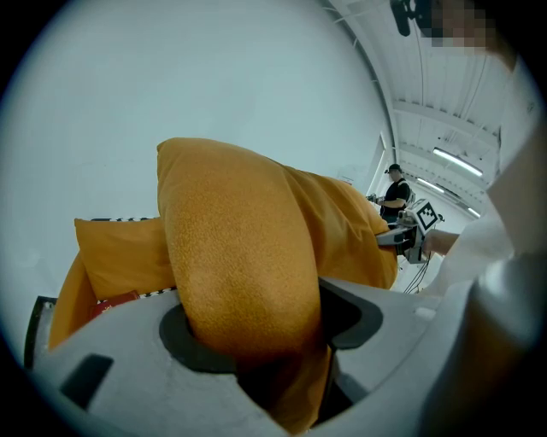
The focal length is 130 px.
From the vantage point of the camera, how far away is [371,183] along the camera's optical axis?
3.106 meters

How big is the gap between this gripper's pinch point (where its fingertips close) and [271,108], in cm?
89.2

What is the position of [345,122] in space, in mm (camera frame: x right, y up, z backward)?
(756, 987, -1069)

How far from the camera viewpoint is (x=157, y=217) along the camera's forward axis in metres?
0.485

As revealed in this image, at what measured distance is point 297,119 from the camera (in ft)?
2.564

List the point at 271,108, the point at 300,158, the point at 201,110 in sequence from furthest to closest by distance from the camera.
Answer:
the point at 300,158, the point at 271,108, the point at 201,110

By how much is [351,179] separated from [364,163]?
2.902 ft

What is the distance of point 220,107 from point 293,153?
582mm

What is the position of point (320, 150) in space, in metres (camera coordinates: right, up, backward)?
(0.433, 0.601, -1.061)

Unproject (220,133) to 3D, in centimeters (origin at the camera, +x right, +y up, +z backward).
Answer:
(-27.6, 43.3, -57.6)

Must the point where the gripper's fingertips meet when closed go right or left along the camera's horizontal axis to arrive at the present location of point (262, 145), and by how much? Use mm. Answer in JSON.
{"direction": "left", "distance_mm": 73}

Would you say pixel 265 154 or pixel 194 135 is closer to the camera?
pixel 194 135

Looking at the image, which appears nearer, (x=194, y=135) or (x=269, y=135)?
(x=194, y=135)

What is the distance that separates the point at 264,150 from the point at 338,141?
0.899 m

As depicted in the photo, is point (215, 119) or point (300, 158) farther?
point (300, 158)

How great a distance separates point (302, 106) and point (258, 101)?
1.185 ft

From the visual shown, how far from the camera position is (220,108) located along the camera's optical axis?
0.513m

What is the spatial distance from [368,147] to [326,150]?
3.872ft

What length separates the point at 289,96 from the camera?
0.662 meters

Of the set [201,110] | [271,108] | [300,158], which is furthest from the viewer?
[300,158]

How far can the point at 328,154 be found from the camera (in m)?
1.141

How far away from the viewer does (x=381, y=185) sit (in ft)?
10.744

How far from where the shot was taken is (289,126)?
2.558 feet

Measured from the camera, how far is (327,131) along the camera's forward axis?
3.260 ft

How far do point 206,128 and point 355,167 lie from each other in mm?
1447

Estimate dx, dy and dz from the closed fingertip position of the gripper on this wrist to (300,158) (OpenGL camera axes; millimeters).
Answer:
(209, 522, -861)
